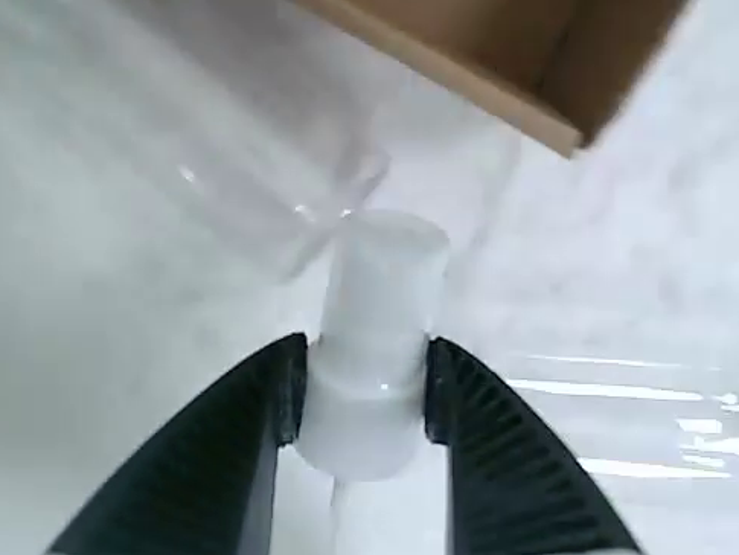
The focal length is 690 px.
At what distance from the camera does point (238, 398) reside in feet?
0.383

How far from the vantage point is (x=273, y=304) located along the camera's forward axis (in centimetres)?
19.9

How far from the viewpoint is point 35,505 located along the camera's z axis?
22.6 centimetres

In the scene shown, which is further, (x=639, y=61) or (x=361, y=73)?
(x=361, y=73)

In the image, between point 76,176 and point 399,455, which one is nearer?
point 399,455

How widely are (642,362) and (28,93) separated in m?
0.184

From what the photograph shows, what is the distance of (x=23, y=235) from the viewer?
197 mm

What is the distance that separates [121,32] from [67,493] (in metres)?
0.144

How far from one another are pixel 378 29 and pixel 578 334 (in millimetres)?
108

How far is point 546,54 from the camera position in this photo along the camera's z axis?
175mm

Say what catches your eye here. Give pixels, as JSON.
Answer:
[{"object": "clear bottle", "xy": [191, 119]}]

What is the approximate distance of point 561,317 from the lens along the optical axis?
195mm

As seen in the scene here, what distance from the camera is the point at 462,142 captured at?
0.181 m

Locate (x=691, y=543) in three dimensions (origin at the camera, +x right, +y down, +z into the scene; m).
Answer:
(0.103, 0.085, 0.216)

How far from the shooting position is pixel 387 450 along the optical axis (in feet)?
0.458

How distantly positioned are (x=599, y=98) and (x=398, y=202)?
65mm

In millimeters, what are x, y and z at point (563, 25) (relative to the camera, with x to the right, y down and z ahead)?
(48, -63, 172)
